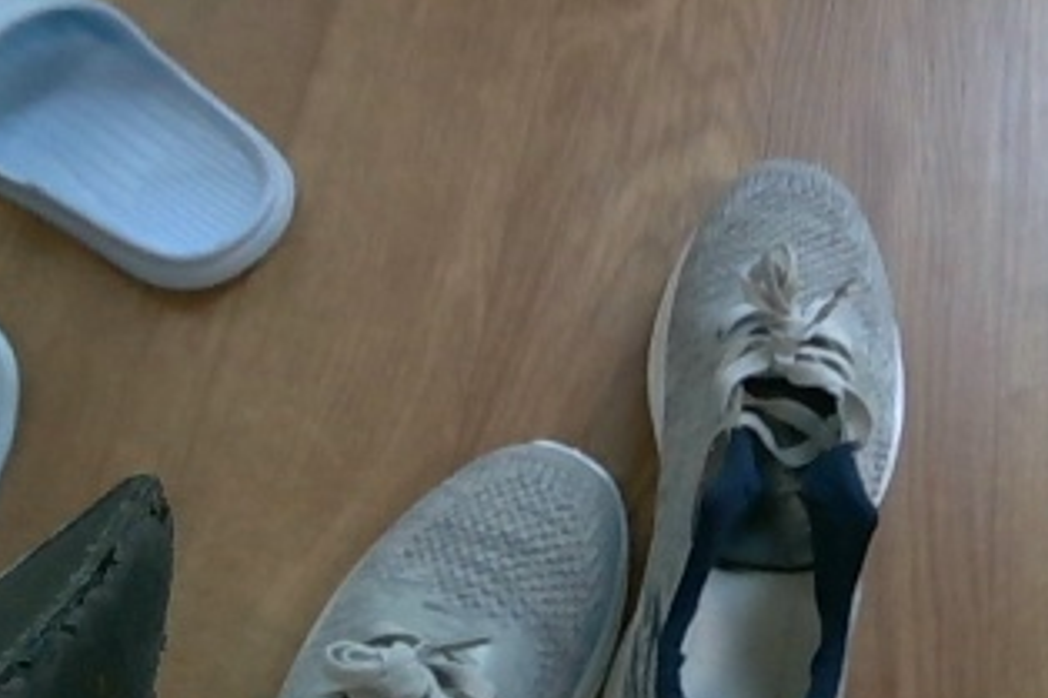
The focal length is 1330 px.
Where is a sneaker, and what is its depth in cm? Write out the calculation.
Position in the image: (772, 342)
Opposite edges: (658, 517), (866, 546)
Apparent size = √((866 − 658)² + (546 − 517)²) = 210 px
True size ≈ 7.2 cm
Distance from the camera = focal length × true size / apparent size = 1330 × 7.2 / 210 = 45.6 cm
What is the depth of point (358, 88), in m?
0.61
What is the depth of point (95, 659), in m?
0.09
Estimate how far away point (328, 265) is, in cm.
57.8
